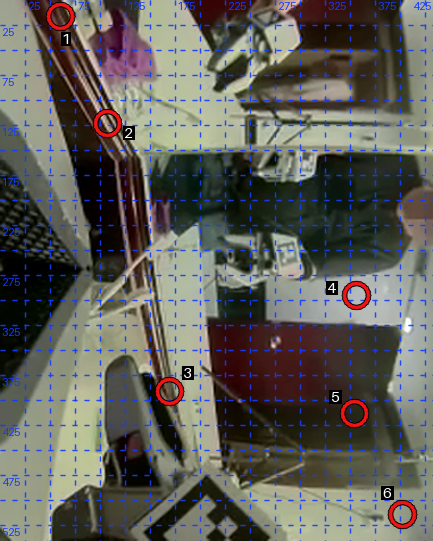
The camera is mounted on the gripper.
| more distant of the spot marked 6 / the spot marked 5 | The spot marked 5. |
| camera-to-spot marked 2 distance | 0.318 m. |
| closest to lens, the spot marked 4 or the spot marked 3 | The spot marked 3. |
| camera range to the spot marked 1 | 0.207 m. |
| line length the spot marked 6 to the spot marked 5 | 0.849 m. |
